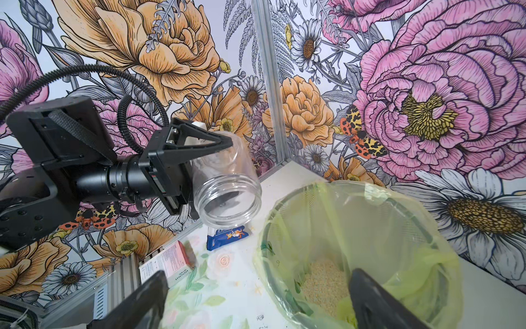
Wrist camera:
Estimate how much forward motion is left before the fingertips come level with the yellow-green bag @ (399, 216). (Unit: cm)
16.2 centimeters

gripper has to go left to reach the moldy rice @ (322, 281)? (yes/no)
no

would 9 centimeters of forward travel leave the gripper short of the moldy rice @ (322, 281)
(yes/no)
yes

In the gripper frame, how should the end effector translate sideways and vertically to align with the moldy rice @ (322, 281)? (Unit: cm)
right 14.8 centimeters / down 32.0 centimeters

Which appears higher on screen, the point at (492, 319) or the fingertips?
the fingertips

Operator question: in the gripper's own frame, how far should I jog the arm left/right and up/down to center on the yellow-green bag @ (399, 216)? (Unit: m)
right 0.213 meters / down 0.094 meters

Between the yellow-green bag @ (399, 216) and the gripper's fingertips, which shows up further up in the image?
the yellow-green bag @ (399, 216)

